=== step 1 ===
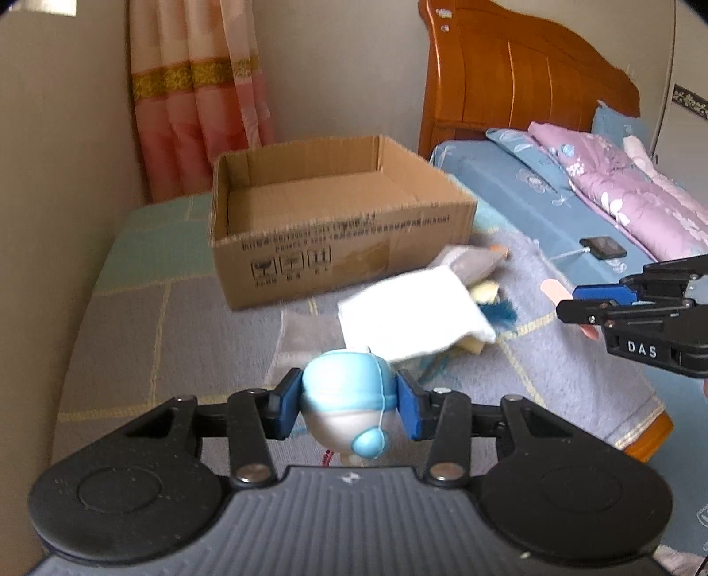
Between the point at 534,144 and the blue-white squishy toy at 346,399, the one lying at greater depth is the point at 534,144.
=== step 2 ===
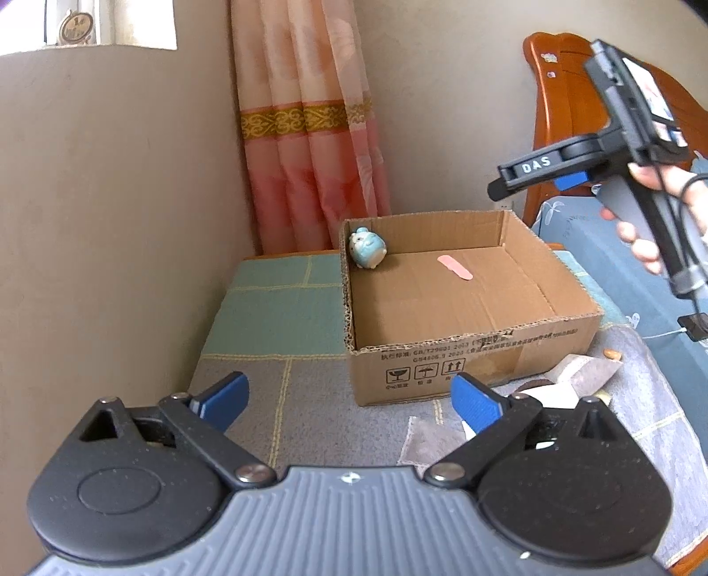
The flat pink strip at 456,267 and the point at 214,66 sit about 55.3 cm from each other.
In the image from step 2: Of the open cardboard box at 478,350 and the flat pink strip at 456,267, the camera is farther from the flat pink strip.
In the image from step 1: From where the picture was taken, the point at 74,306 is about 27.8 cm away.
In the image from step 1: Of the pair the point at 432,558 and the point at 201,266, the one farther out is the point at 201,266.
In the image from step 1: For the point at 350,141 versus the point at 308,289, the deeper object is the point at 350,141.
